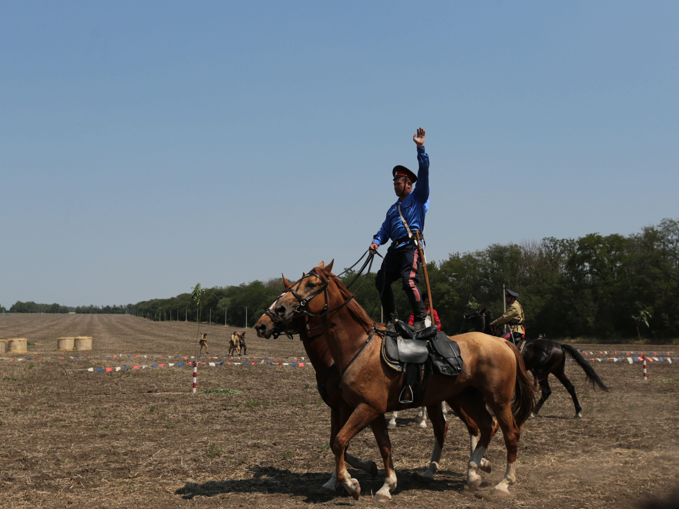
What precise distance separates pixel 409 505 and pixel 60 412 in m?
9.81

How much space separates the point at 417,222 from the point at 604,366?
71.5ft

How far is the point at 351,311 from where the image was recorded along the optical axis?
674 centimetres

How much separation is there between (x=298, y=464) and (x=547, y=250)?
221ft

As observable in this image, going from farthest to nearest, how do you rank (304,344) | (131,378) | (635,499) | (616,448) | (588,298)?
(588,298), (131,378), (616,448), (304,344), (635,499)

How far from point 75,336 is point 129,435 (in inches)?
2098

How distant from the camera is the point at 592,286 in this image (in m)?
59.0

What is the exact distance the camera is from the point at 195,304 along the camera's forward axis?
1245 inches

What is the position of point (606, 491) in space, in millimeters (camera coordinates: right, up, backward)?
(3029, -2687, -6375)

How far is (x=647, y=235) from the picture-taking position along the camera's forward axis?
2280 inches

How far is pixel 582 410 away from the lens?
42.4 feet

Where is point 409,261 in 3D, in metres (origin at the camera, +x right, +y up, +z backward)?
(0.88, -0.09, -7.14)

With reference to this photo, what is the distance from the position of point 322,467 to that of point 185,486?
1.96m

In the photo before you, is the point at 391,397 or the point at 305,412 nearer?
the point at 391,397

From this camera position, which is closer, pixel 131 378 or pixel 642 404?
pixel 642 404

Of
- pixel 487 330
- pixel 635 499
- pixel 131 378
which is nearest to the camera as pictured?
pixel 635 499

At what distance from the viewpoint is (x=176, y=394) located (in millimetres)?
16190

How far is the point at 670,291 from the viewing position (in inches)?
1960

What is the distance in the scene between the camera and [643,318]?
50.6 m

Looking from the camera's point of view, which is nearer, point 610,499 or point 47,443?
point 610,499

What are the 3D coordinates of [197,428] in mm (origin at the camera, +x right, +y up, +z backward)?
(-2735, -3361, -11087)

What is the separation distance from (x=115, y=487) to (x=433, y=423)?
4009 mm

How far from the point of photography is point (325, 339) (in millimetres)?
6758
